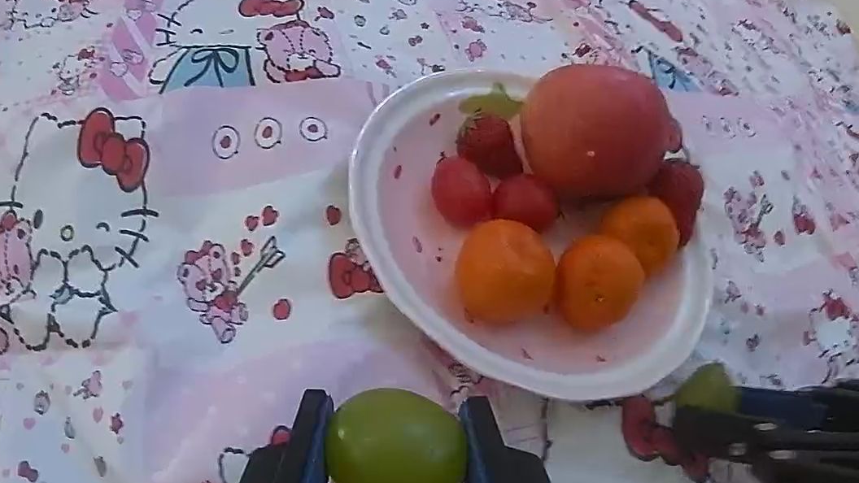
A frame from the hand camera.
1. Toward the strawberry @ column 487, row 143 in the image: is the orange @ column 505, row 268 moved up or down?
Up
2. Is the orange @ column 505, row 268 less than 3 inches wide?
Yes
